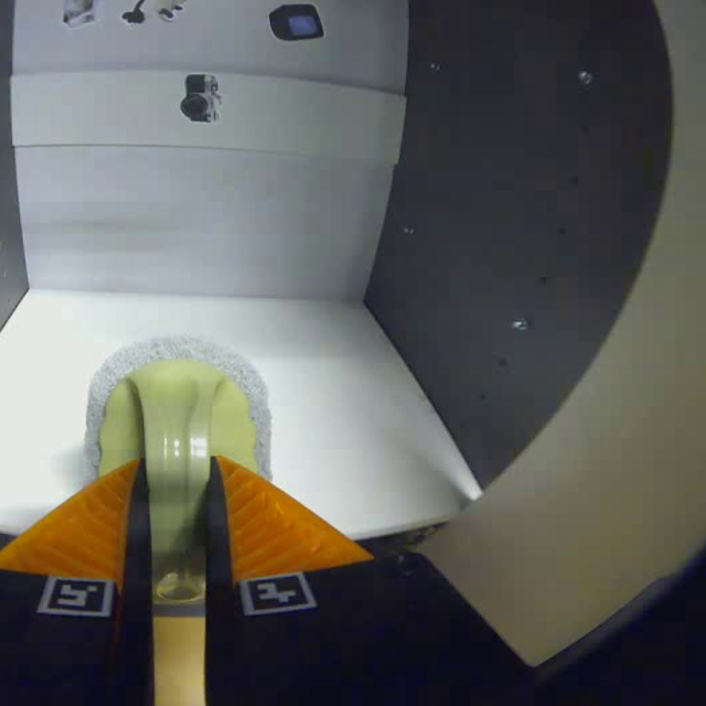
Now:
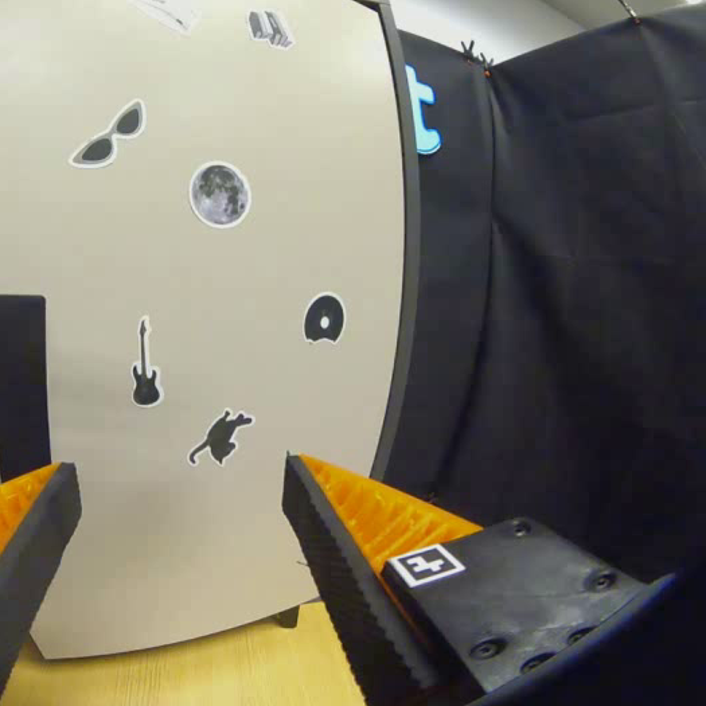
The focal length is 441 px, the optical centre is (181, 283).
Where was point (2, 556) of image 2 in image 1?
on the gripper
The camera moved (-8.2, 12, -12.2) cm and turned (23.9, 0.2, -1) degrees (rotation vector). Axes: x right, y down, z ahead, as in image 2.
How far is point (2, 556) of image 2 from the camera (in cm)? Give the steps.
Same point in image 1: it moves with the camera, so can't triangulate
Depth: about 8.0 cm
